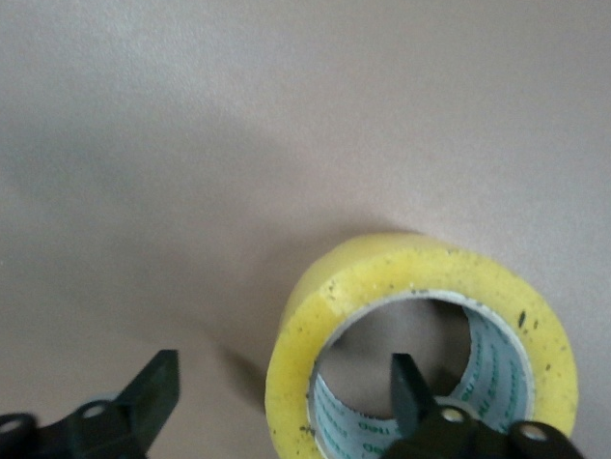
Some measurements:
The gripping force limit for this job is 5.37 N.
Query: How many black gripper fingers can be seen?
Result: There are two black gripper fingers in view.
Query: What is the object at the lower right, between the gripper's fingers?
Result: It is a roll of yellow tape.
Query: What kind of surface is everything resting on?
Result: A plain, smooth greyish-beige surface
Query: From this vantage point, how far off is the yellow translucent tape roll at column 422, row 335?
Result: Depth: 17.1 cm.
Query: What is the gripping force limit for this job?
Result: The gripping force limit is 5.37 N.
